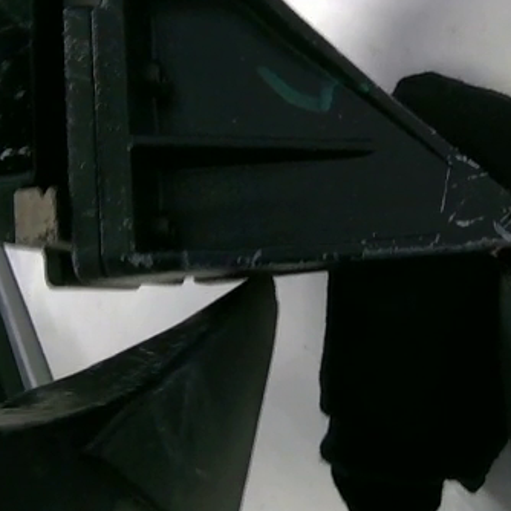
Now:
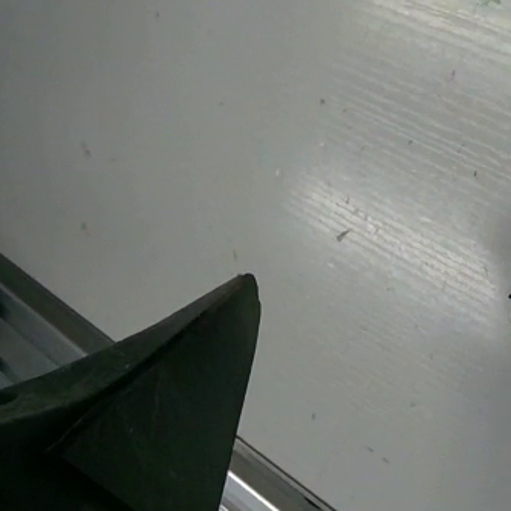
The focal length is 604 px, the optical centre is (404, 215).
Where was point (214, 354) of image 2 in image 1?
on the gripper
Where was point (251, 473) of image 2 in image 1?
out of view
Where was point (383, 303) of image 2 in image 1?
out of view
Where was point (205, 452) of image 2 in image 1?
on the gripper
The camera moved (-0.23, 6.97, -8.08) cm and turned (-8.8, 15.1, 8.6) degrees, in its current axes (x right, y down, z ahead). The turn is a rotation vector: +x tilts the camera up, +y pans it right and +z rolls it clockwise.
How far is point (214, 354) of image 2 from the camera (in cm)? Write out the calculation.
In image 1: it moves with the camera, so can't triangulate
Depth by eye ≈ 11.6 cm
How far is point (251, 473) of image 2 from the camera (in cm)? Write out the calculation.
In image 1: out of view, so can't triangulate
Depth by eye ≈ 27.2 cm
